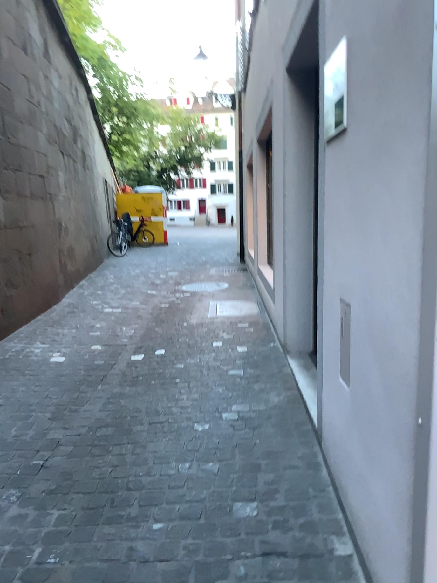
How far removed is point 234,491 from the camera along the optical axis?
215cm

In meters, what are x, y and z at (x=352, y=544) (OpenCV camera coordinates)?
(0.47, 0.88, 1.76)

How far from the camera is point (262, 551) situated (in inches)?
70.3

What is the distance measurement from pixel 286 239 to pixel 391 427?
8.48ft

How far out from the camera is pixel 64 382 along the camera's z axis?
11.8ft

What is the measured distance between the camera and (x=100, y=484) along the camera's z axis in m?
2.27

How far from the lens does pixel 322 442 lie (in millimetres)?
2332

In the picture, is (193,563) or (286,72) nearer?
(193,563)

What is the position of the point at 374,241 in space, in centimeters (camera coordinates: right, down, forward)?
(44, -14, 143)

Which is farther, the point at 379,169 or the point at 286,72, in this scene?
the point at 286,72

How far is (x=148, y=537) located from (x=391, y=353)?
1.19 metres

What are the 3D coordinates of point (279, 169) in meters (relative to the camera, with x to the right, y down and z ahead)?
(0.45, -0.91, 3.78)

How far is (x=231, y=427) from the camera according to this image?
2764mm

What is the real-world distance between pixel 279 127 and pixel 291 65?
0.46 meters

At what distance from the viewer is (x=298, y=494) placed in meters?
2.11

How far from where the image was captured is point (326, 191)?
81.7 inches

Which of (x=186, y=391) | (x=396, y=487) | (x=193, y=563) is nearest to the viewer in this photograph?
(x=396, y=487)

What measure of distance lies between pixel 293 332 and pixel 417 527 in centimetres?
277

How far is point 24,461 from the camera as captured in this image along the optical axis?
2.53 m

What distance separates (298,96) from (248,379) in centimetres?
202

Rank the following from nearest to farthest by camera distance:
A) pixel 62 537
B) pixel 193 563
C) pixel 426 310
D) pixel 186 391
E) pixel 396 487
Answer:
pixel 426 310 → pixel 396 487 → pixel 193 563 → pixel 62 537 → pixel 186 391

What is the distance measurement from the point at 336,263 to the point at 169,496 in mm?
1194

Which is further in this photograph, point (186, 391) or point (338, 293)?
point (186, 391)
